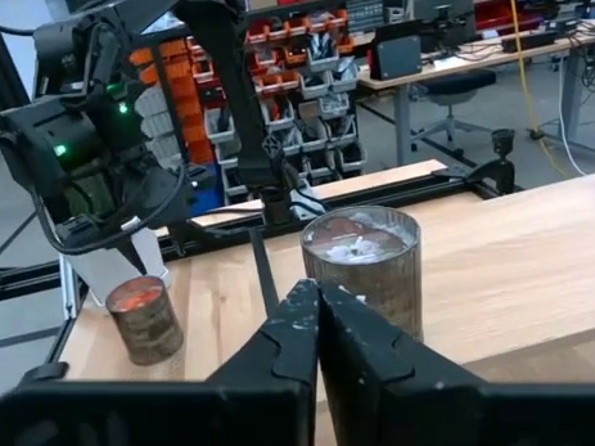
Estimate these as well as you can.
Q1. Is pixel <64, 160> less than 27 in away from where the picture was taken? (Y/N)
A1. Y

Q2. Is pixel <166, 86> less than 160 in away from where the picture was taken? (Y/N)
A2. Y

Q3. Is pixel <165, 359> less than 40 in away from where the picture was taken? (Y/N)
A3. Y

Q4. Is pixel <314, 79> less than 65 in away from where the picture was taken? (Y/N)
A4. N

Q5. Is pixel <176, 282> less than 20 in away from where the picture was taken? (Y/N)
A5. N

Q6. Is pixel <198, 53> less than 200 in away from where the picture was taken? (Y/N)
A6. Y

